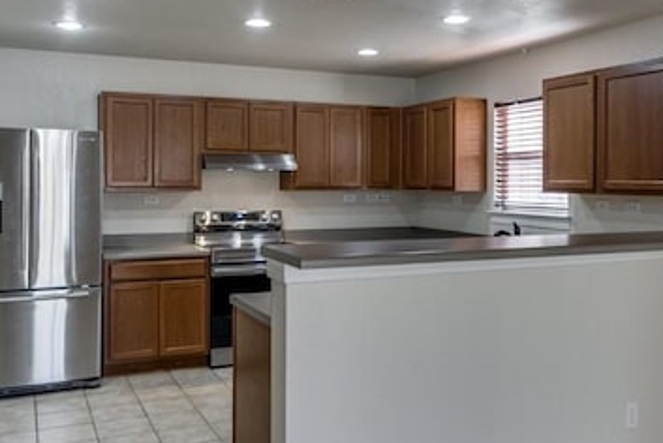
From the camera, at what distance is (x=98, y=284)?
16.8ft

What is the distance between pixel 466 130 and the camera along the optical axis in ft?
18.9

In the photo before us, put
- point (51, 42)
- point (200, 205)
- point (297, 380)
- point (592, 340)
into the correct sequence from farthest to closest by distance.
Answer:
point (200, 205) > point (51, 42) > point (592, 340) > point (297, 380)

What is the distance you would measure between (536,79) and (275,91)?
2348 mm

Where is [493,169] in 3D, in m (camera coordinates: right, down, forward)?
(1.34, -0.43, 5.78)

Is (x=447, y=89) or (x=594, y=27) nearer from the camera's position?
(x=594, y=27)

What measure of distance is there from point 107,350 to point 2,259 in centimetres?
98

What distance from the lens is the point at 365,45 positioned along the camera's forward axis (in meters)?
5.15

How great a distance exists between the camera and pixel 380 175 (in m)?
6.55

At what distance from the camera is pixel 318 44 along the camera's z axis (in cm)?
512

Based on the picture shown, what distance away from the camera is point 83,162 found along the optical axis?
197 inches

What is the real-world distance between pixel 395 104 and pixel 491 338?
4212 mm

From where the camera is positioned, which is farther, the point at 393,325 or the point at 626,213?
the point at 626,213

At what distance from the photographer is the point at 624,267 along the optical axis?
3193 millimetres

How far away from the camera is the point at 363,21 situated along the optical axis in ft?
14.3

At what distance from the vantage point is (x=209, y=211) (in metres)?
6.20

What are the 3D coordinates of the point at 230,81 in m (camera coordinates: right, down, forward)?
(-0.88, -1.23, 6.18)

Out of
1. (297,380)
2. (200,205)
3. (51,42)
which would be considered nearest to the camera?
(297,380)

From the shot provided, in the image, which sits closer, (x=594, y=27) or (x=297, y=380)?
(x=297, y=380)

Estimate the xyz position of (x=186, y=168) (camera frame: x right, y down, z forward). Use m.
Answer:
(-1.17, -0.44, 5.81)

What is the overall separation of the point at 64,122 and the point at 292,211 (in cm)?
205

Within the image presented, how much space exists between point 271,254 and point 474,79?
12.4 ft

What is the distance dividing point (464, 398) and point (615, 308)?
0.86 m
